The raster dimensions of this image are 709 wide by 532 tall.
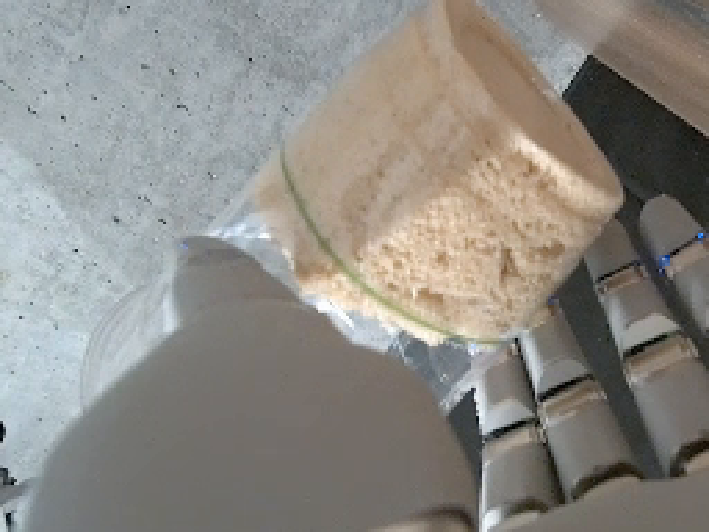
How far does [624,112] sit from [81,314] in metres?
0.831

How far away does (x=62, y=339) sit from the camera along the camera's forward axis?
105.0 centimetres

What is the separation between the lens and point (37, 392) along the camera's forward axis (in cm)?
108.9

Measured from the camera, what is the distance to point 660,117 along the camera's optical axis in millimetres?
740

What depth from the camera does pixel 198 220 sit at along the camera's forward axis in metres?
0.990

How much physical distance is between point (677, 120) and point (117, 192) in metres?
0.747

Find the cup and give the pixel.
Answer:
(438, 192)

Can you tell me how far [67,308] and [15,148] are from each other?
0.224 metres

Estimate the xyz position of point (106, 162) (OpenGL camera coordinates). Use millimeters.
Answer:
(-307, 119, -931)

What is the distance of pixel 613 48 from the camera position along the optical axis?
2.157 feet

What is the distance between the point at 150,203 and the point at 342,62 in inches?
12.71

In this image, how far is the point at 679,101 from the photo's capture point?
1.958 feet

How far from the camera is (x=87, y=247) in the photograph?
3.229 feet

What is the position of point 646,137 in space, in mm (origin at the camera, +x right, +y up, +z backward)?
(375, 155, -747)

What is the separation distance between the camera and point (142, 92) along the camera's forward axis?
2.937 feet
